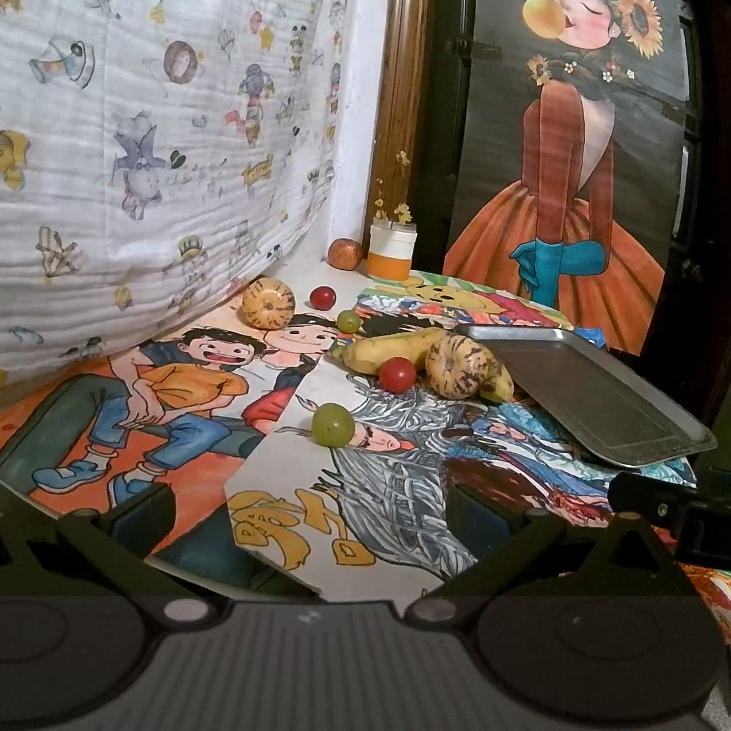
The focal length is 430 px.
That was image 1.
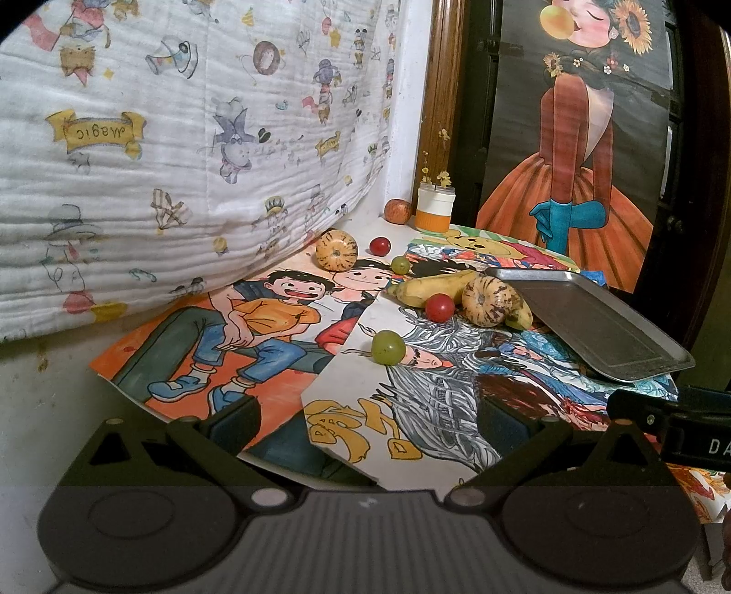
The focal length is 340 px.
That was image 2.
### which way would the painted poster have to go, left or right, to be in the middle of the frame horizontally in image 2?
Left.

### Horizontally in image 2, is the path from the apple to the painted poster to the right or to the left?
Right.

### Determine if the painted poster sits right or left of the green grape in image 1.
Right.

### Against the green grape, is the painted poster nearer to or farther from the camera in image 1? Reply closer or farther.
Farther.

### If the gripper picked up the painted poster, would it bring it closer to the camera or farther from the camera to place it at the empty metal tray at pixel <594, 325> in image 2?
Closer.

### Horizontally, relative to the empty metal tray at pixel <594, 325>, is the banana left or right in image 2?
Left.

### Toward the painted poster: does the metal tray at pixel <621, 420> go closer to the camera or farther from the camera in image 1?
Farther.

